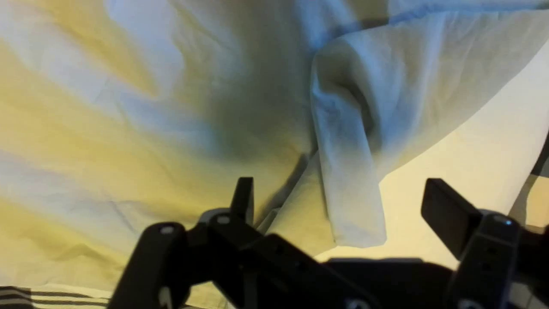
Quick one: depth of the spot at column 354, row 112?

0.214 m.

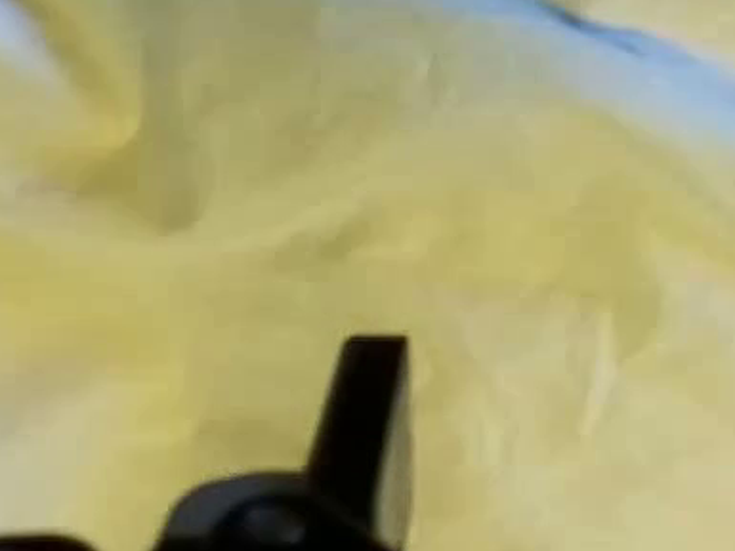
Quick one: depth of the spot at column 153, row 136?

0.435 m.

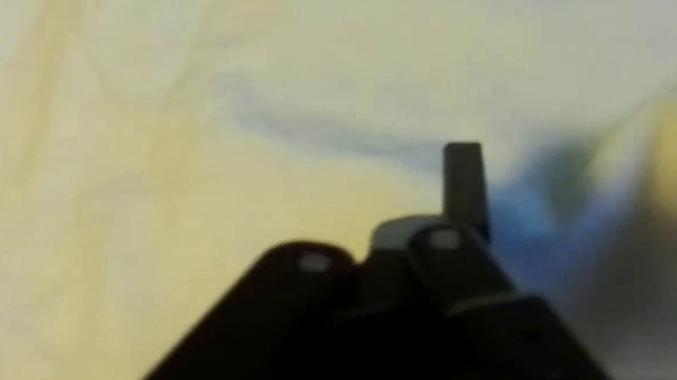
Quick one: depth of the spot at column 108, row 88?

0.248 m.

